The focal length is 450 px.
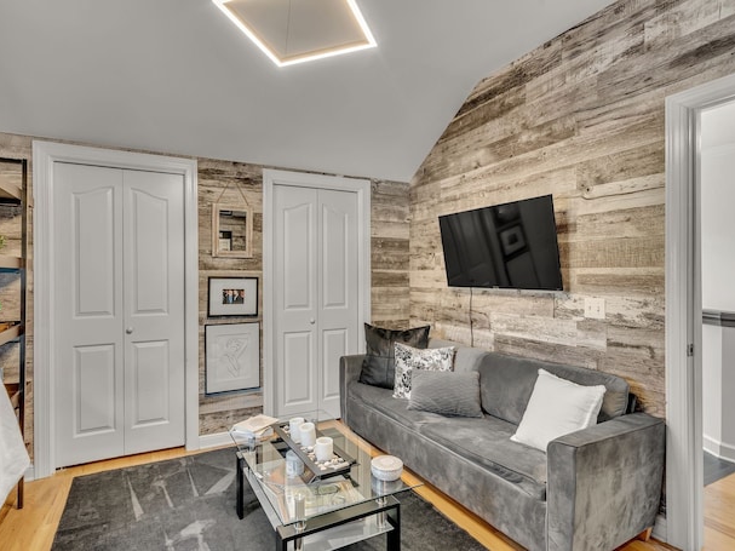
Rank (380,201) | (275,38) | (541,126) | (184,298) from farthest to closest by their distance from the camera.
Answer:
(380,201) → (184,298) → (541,126) → (275,38)

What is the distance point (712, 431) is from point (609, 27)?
2848mm

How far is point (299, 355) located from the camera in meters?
3.85

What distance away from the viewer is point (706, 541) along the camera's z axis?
2190 millimetres

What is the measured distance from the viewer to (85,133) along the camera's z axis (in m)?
2.98

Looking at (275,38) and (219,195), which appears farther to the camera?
(219,195)

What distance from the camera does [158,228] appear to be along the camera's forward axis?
332cm

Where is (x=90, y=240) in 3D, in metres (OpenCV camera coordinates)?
(-1.95, -0.25, 3.11)

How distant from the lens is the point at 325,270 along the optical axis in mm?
3950

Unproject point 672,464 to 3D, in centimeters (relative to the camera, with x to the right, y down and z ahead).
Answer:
(146, 90, 215)

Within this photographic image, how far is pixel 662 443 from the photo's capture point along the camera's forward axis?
216cm

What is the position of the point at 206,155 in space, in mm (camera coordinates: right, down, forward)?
(-1234, -918, 3404)

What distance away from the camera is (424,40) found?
2720mm

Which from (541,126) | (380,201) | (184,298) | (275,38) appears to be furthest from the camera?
(380,201)

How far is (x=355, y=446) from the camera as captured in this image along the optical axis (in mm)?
2412

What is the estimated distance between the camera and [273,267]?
3.67m

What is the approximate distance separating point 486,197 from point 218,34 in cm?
206

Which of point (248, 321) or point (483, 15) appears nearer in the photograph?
point (483, 15)

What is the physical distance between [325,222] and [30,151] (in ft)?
7.00

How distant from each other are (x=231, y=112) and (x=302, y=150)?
673 mm

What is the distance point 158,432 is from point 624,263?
10.9 feet

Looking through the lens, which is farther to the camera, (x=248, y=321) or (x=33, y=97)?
(x=248, y=321)

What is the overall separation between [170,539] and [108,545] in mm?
288
